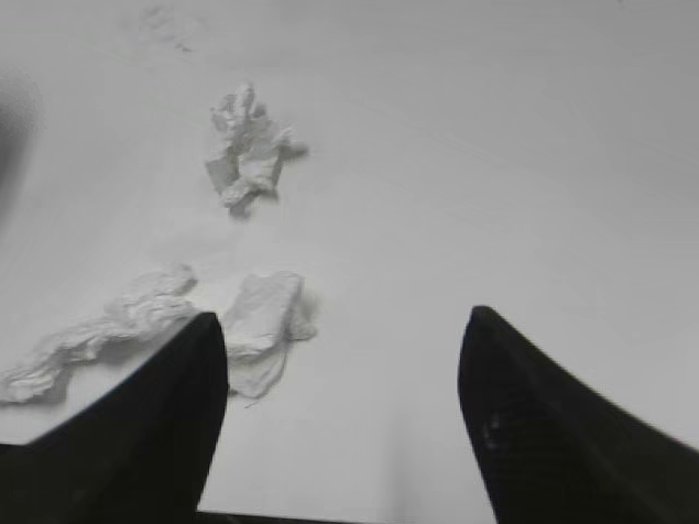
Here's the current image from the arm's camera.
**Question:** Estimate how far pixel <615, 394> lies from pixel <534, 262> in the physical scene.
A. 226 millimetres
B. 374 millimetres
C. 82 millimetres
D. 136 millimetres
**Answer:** C.

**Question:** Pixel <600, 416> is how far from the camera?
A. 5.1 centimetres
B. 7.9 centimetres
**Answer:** B.

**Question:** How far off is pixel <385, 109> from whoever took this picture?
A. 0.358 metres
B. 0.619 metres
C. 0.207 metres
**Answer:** A.

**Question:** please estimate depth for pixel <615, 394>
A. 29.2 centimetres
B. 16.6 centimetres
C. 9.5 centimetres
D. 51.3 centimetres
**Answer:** A.

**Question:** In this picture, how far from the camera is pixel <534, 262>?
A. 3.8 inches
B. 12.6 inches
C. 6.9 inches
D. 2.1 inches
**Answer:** B.

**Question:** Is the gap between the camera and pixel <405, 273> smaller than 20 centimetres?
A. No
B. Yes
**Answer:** A.

